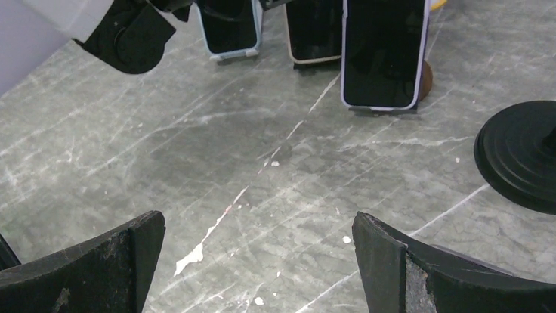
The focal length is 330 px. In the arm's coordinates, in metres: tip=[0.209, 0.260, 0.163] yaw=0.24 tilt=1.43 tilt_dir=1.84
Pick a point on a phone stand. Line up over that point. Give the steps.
Phone stand: pixel (529, 140)
Spot straight below the gripper: (306, 297)
Offset right in the image ≈ 0.208 m
Offset up in the image ≈ 0.117 m
Image right, in the arm's axes = (cos(yaw), sin(yaw)) = (cos(0.24), sin(0.24)) = (0.971, 0.238)
Image up, in the arm's axes = (-sin(yaw), cos(yaw)) = (-0.238, 0.971)
Move = offset right × image right + offset up × image up = 0.208 × (0.971, 0.238) + 0.117 × (-0.238, 0.971) = (0.174, 0.163) m
New position = tip + move = (0.209, 0.260) + (0.174, 0.163) = (0.383, 0.423) m
Distance to move = √(0.174² + 0.163²) = 0.238 m
Already lined up (within 0.02 m)? 0.238 ≥ 0.02, so no
